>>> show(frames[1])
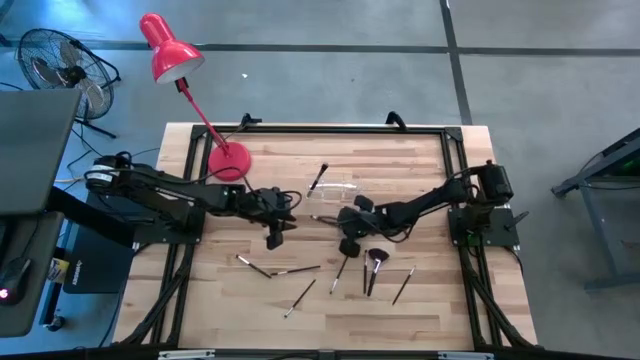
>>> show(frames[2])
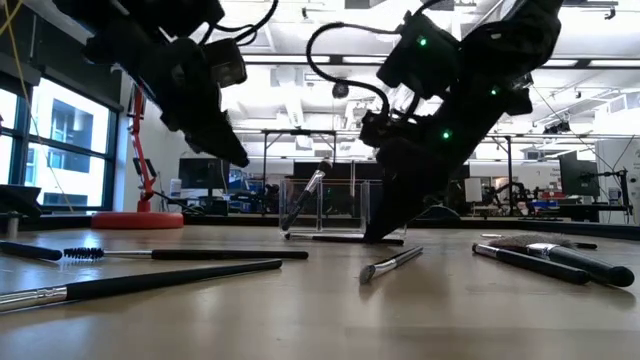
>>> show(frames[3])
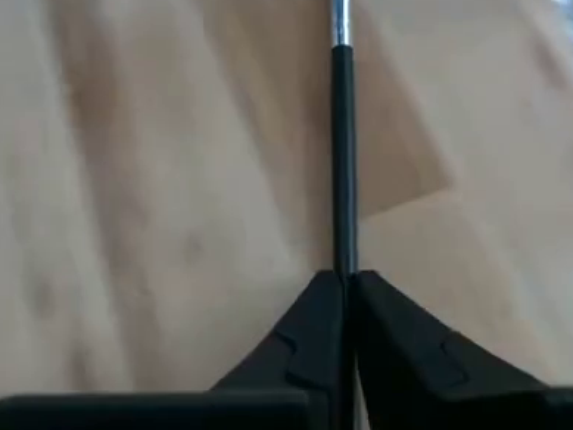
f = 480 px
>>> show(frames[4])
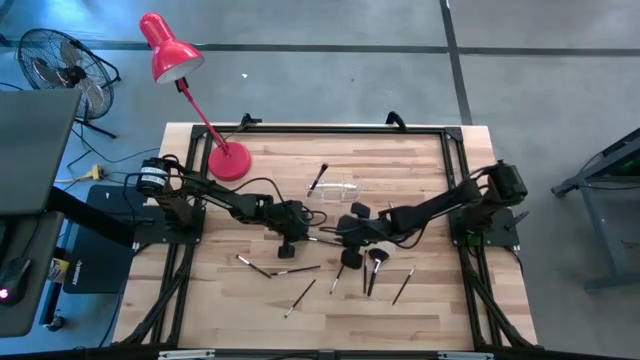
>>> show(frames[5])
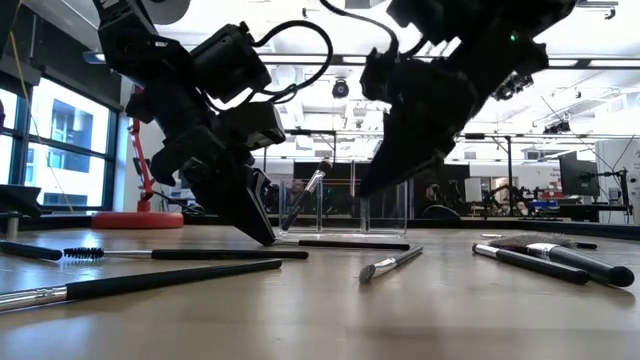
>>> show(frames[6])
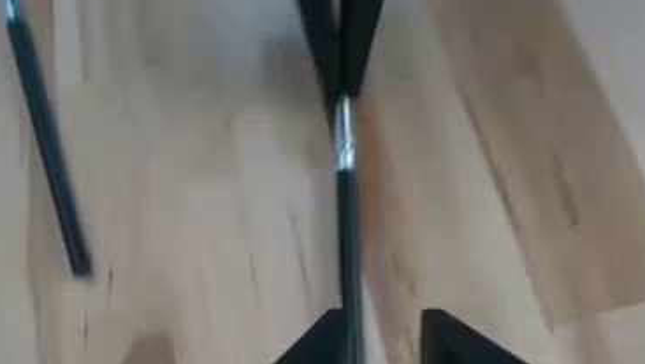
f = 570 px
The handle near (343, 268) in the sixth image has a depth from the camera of 6 in.
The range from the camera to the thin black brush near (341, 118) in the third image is 4 in.
